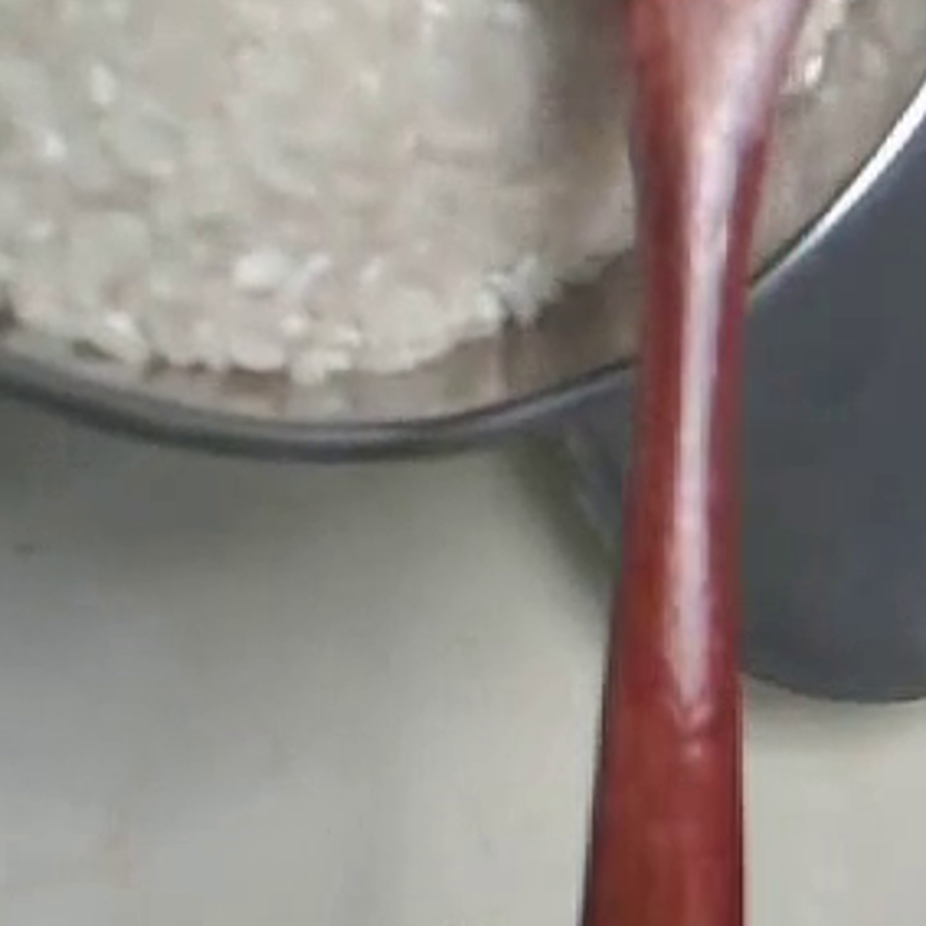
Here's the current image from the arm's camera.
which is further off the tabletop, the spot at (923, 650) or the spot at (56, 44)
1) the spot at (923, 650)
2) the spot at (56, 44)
2
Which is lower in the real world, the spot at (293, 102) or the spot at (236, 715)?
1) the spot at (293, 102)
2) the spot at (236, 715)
2
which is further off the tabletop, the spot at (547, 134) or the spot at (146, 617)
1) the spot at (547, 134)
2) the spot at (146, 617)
1
